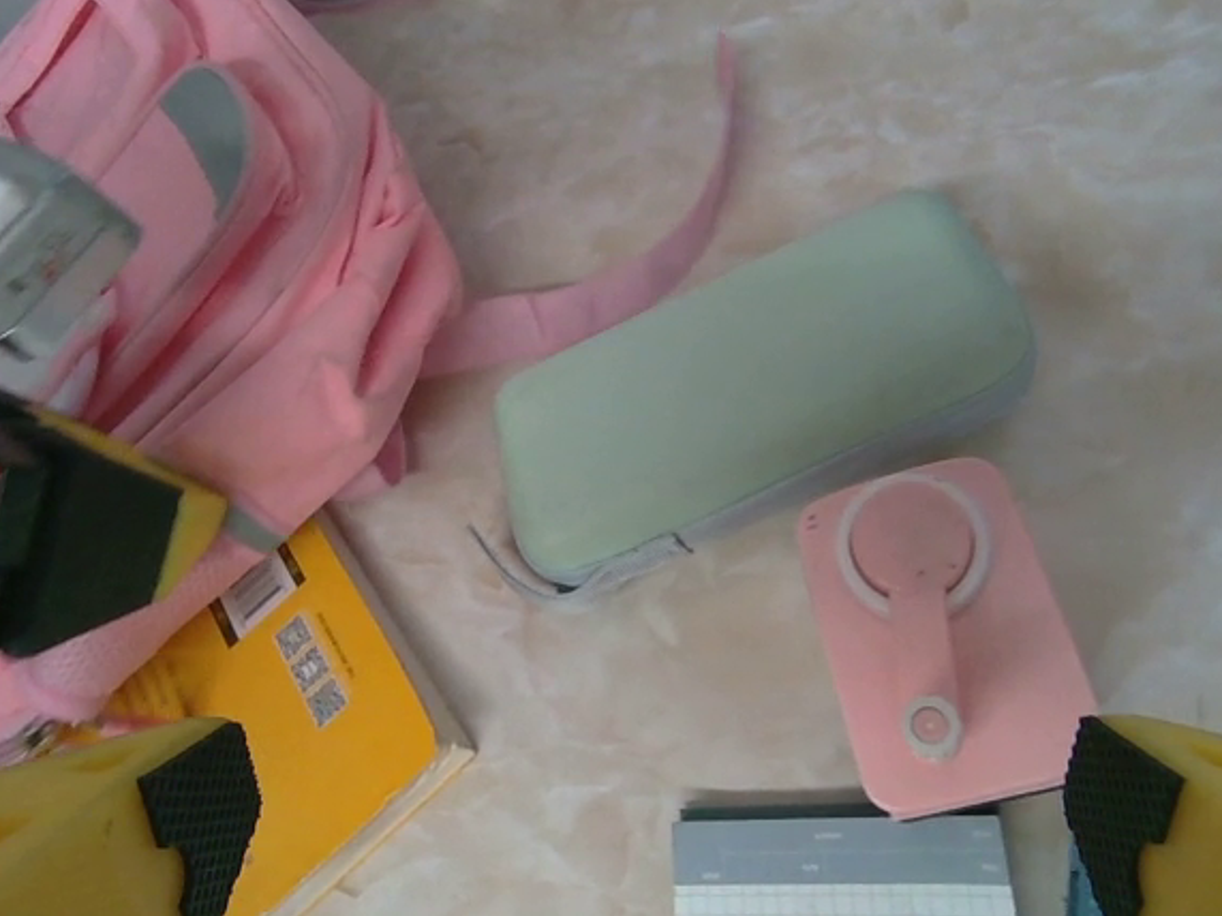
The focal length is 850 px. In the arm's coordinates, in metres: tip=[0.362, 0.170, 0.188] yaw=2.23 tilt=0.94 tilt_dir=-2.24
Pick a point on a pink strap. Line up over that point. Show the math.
Pink strap: at (516, 326)
Where the gripper would land: (849, 813)
Offset right in the image: about -0.117 m
Offset up in the image: about 0.188 m
Image right, in the arm's axes = (cos(yaw), sin(yaw)) = (cos(2.23), sin(2.23)) = (-0.612, 0.790)
Image up, in the arm's axes = (-sin(yaw), cos(yaw)) = (-0.790, -0.612)
Move = offset right * image right + offset up * image up = -0.117 * (-0.612, 0.790) + 0.188 * (-0.790, -0.612) = (-0.077, -0.207) m
New position = tip + move = (0.362, 0.170) + (-0.077, -0.207) = (0.285, -0.037) m
Distance to move = sqrt((-0.077)^2 + (-0.207)^2) = 0.221 m
Lined up before the move (within 0.02 m)? 0.221 >= 0.02, so no
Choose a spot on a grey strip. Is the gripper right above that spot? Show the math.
Grey strip: at (792, 850)
Where the gripper would land: (849, 813)
Offset right in the image: about -0.017 m
Offset up in the image: about -0.009 m
Image right, in the arm's axes = (cos(yaw), sin(yaw)) = (cos(2.23), sin(2.23)) = (-0.612, 0.790)
Image up, in the arm's axes = (-sin(yaw), cos(yaw)) = (-0.790, -0.612)
Move = offset right * image right + offset up * image up = -0.017 * (-0.612, 0.790) + (-0.009) * (-0.790, -0.612) = (0.018, -0.008) m
New position = tip + move = (0.362, 0.170) + (0.018, -0.008) = (0.380, 0.162) m
Distance to move = sqrt(0.018^2 + (-0.008)^2) = 0.01970 m
Lined up (within 0.02 m)? 0.01970 < 0.02, so yes
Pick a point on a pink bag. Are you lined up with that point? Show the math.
Pink bag: at (275, 319)
Where the gripper would land: (849, 813)
Offset right in the image: about -0.169 m
Offset up in the image: about 0.155 m
Image right, in the arm's axes = (cos(yaw), sin(yaw)) = (cos(2.23), sin(2.23)) = (-0.612, 0.790)
Image up, in the arm's axes = (-sin(yaw), cos(yaw)) = (-0.790, -0.612)
Move = offset right * image right + offset up * image up = -0.169 * (-0.612, 0.790) + 0.155 * (-0.790, -0.612) = (-0.019, -0.228) m
New position = tip + move = (0.362, 0.170) + (-0.019, -0.228) = (0.343, -0.058) m
Distance to move = sqrt((-0.019)^2 + (-0.228)^2) = 0.229 m
Lined up (within 0.02 m)? 0.229 >= 0.02, so no
